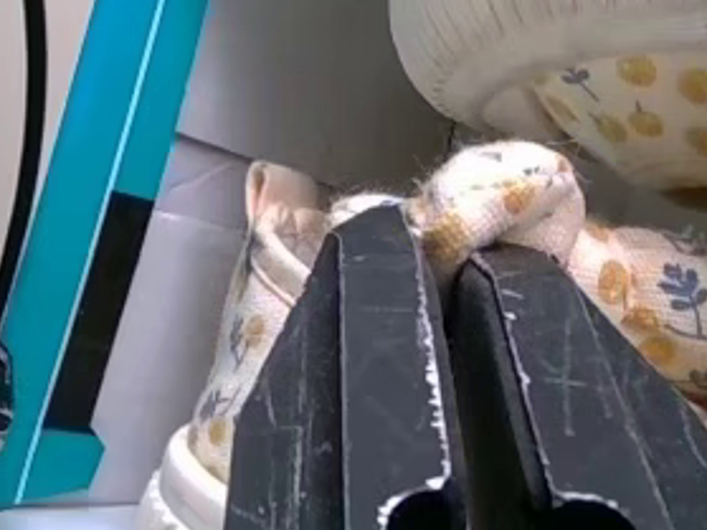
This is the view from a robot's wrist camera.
Point (508, 148) to point (348, 460), how far in cm?
Answer: Roughly 5.5 cm in a straight line.
Please tell me the depth of point (576, 77) as seen from the camera. Report lengths in cm.
Answer: It's 11.5 cm away.
Compare the depth of point (348, 460) and point (87, 472). Which is farther?
Answer: Looks like point (87, 472).
Point (340, 239) from point (87, 472), distance in cm?
Answer: I get 8.8 cm.
Can you estimate how far point (576, 77) is from point (571, 333) in cm?
Answer: Roughly 4.6 cm.
Depth estimate for point (508, 148), please. Report lengths in cm.
Answer: Looks like 10.8 cm.
